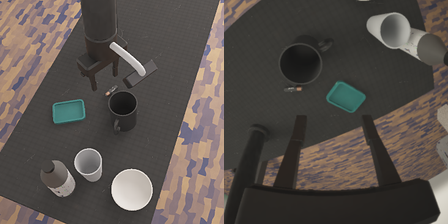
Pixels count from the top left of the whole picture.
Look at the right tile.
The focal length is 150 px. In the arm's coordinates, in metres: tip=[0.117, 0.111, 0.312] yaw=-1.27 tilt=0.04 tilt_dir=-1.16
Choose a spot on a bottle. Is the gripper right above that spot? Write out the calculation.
Bottle: at (429, 49)
Spot straight below the gripper: (323, 50)
Offset right in the picture ≈ 0.200 m
Offset up in the picture ≈ 0.052 m
Picture right, in the arm's axes = (cos(yaw), sin(yaw)) = (cos(-1.27), sin(-1.27)) = (0.296, -0.955)
Picture up, in the arm's axes = (-sin(yaw), cos(yaw)) = (0.955, 0.296)
Move = offset right × picture right + offset up × picture up = 0.200 × (0.296, -0.955) + 0.052 × (0.955, 0.296) = (0.109, -0.176) m
Goal = tip + move = (0.117, 0.111) + (0.109, -0.176) = (0.226, -0.065) m
Length of the move = √(0.109² + (-0.176)²) = 0.207 m
Lined up (within 0.02 m)? 0.207 ≥ 0.02, so no
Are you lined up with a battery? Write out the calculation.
Battery: at (292, 89)
Spot straight below the gripper: (323, 50)
Offset right in the picture ≈ -0.089 m
Offset up in the picture ≈ -0.105 m
Picture right, in the arm's axes = (cos(yaw), sin(yaw)) = (cos(-1.27), sin(-1.27)) = (0.296, -0.955)
Picture up, in the arm's axes = (-sin(yaw), cos(yaw)) = (0.955, 0.296)
Move = offset right × picture right + offset up × picture up = -0.089 × (0.296, -0.955) + (-0.105) × (0.955, 0.296) = (-0.127, 0.054) m
Goal = tip + move = (0.117, 0.111) + (-0.127, 0.054) = (-0.010, 0.165) m
Length of the move = √((-0.127)² + 0.054²) = 0.138 m
Lined up (within 0.02 m)? 0.138 ≥ 0.02, so no
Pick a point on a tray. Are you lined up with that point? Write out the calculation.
Tray: at (346, 96)
Spot straight below the gripper: (323, 50)
Offset right in the picture ≈ 0.068 m
Offset up in the picture ≈ -0.143 m
Picture right, in the arm's axes = (cos(yaw), sin(yaw)) = (cos(-1.27), sin(-1.27)) = (0.296, -0.955)
Picture up, in the arm's axes = (-sin(yaw), cos(yaw)) = (0.955, 0.296)
Move = offset right × picture right + offset up × picture up = 0.068 × (0.296, -0.955) + (-0.143) × (0.955, 0.296) = (-0.116, -0.107) m
Goal = tip + move = (0.117, 0.111) + (-0.116, -0.107) = (0.001, 0.004) m
Length of the move = √((-0.116)² + (-0.107)²) = 0.158 m
Lined up (within 0.02 m)? 0.158 ≥ 0.02, so no
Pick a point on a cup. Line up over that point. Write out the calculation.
Cup: at (390, 29)
Spot straight below the gripper: (323, 50)
Offset right in the picture ≈ 0.165 m
Offset up in the picture ≈ 0.068 m
Picture right, in the arm's axes = (cos(yaw), sin(yaw)) = (cos(-1.27), sin(-1.27)) = (0.296, -0.955)
Picture up, in the arm's axes = (-sin(yaw), cos(yaw)) = (0.955, 0.296)
Move = offset right × picture right + offset up × picture up = 0.165 × (0.296, -0.955) + 0.068 × (0.955, 0.296) = (0.114, -0.137) m
Goal = tip + move = (0.117, 0.111) + (0.114, -0.137) = (0.231, -0.026) m
Length of the move = √(0.114² + (-0.137)²) = 0.178 m
Lined up already (within 0.02 m)? 0.178 ≥ 0.02, so no
